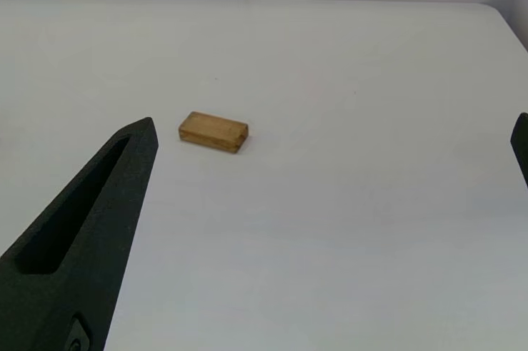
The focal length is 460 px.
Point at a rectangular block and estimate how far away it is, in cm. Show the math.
Position in the image: (205, 130)
Endpoints: (181, 123), (244, 139)
Apparent size = √((244 - 181)² + (139 - 123)²) = 65 px
True size ≈ 5.9 cm
Distance = focal length × true size / apparent size = 460 × 5.9 / 65 = 41.8 cm
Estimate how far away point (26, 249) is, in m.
0.078
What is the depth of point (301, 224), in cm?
34.0
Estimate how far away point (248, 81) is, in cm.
49.3
